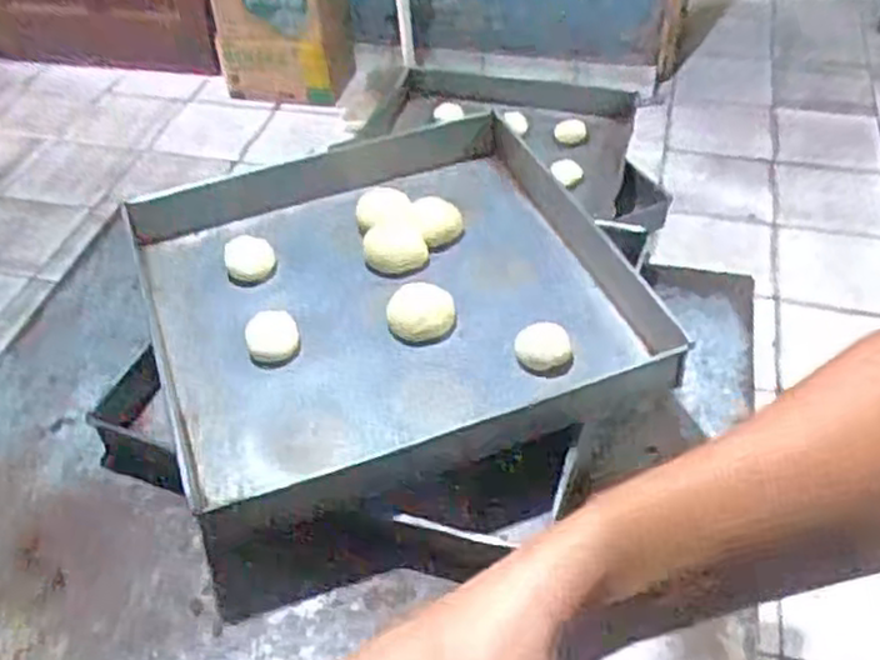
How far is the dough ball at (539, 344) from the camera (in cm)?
87.5
